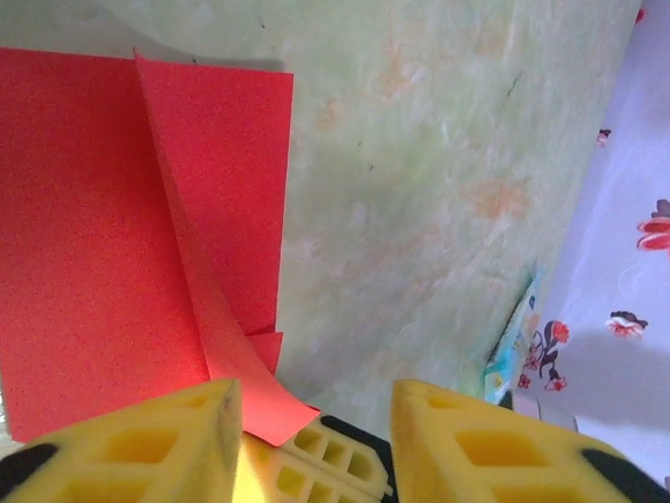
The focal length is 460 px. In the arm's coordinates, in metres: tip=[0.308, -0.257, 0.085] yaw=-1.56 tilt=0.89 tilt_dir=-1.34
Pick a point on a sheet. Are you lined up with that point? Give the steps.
Sheet: at (91, 219)
Where the gripper would land if it went straight down: (143, 280)
Gap right in the picture ≈ -0.012 m
Gap up in the picture ≈ 0.022 m
Picture right, in the arm's axes = (cos(yaw), sin(yaw)) = (cos(-1.56), sin(-1.56)) = (0.011, -1.000)
Picture up, in the arm's axes = (-sin(yaw), cos(yaw)) = (1.000, 0.011)
Move = gap right · picture right + gap up · picture up = -0.012 · (0.011, -1.000) + 0.022 · (1.000, 0.011) = (0.022, 0.012) m
New position = tip + move = (0.308, -0.257) + (0.022, 0.012) = (0.330, -0.245) m
Length of the move = √(0.022² + 0.012²) = 0.025 m
Lined up (within 0.02 m)? 0.025 ≥ 0.02, so no
